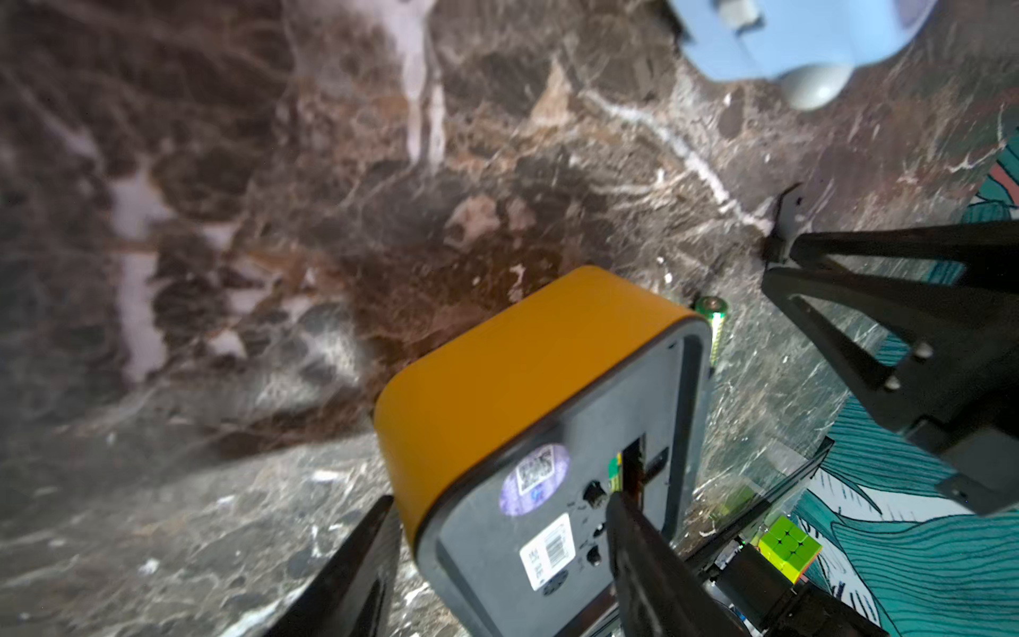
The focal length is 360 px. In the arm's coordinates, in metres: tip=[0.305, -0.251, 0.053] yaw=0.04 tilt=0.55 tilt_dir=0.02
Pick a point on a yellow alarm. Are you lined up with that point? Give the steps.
Yellow alarm: pixel (530, 385)
Spot straight below the gripper: (500, 511)
Error right in the picture ≈ 0.012 m
Error up in the picture ≈ 0.032 m
Picture right, in the arm's axes = (cos(yaw), sin(yaw)) = (cos(0.04), sin(0.04)) = (0.999, 0.040)
Picture up, in the arm's axes = (-sin(yaw), cos(yaw)) = (-0.040, 0.999)
Move = error right × picture right + error up × picture up = 0.012 × (0.999, 0.040) + 0.032 × (-0.040, 0.999) = (0.011, 0.032) m
New position = tip + move = (0.305, -0.251) + (0.011, 0.032) = (0.316, -0.219) m
Distance to move = √(0.011² + 0.032²) = 0.034 m
Lined up (within 0.02 m)? 0.034 ≥ 0.02, so no
